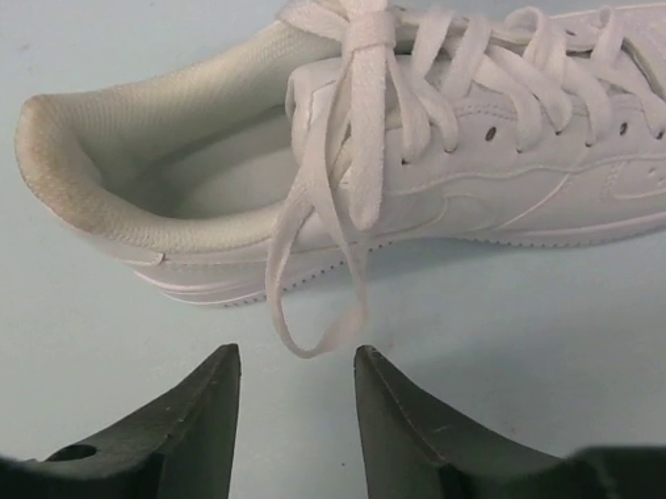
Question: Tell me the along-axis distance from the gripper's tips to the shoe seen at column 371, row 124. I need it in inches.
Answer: 1.4 inches

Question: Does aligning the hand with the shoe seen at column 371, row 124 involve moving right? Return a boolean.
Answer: True

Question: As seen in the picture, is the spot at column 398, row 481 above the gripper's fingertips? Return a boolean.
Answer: False

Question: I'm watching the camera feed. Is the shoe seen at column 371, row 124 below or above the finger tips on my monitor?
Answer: Above

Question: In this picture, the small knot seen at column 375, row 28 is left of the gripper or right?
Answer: Right

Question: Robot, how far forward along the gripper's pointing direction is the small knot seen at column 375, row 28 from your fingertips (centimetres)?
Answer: 5.4 centimetres

